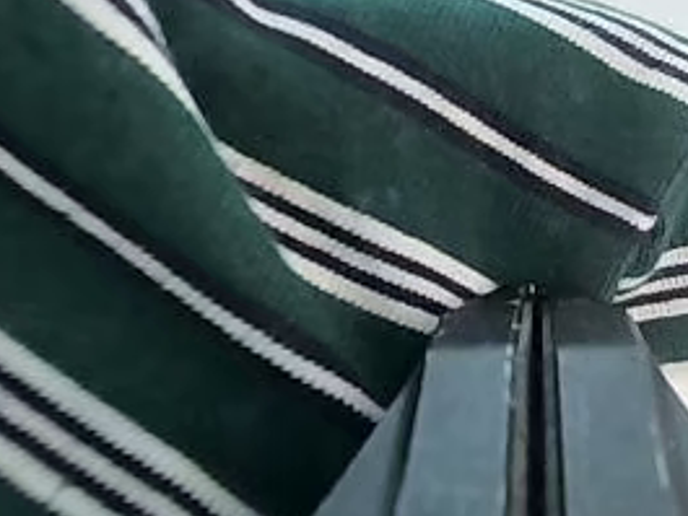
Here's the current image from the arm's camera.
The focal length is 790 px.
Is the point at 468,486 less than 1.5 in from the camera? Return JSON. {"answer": false}
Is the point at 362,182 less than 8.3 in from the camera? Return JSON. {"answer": true}
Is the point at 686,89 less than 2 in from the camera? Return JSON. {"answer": false}
